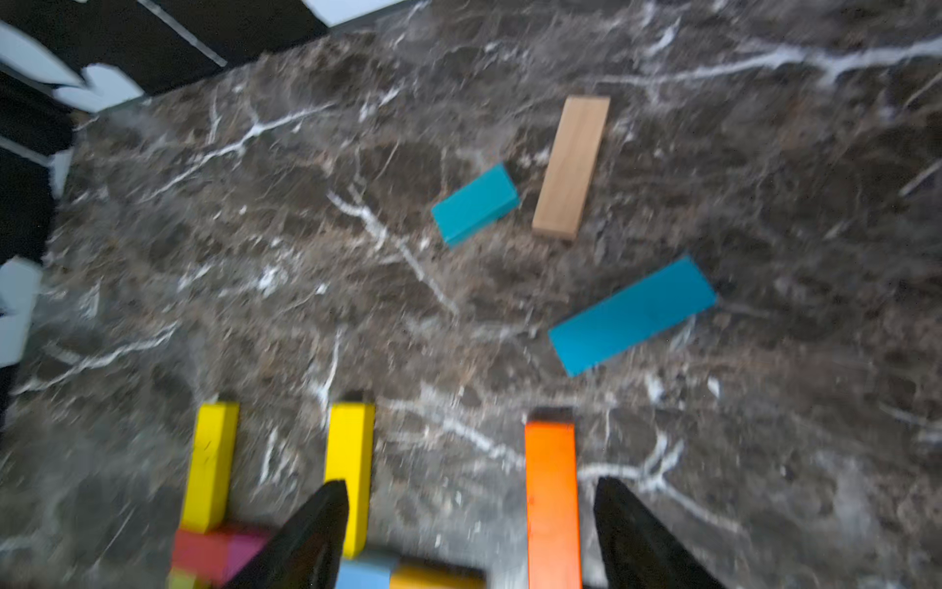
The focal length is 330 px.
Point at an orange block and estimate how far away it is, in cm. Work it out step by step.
Location: (553, 504)
Endpoints: (526, 499), (578, 498)
Size in pixels = sqrt((578 - 526)**2 + (499 - 498)**2) = 52 px
Physical size ~ 2.9 cm
Distance = focal length * physical size / size in pixels = 330 * 2.9 / 52 = 18.4 cm
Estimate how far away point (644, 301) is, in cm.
19.4
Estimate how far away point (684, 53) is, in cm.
22.6
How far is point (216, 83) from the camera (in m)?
0.38
